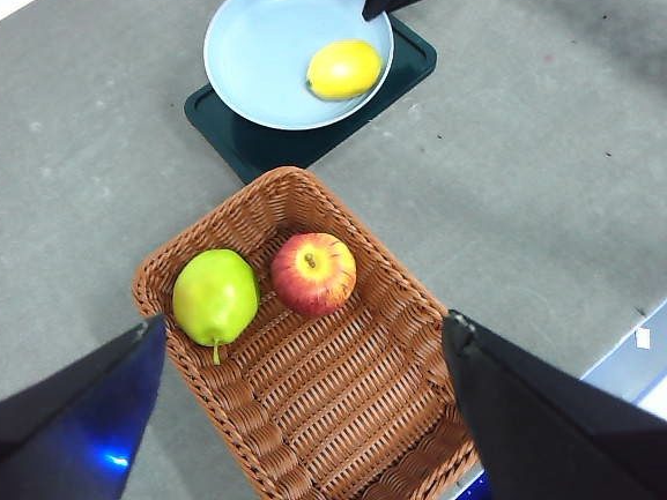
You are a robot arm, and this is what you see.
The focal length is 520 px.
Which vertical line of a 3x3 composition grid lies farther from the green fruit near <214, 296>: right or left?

Right.

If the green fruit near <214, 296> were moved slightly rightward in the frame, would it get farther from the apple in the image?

No.

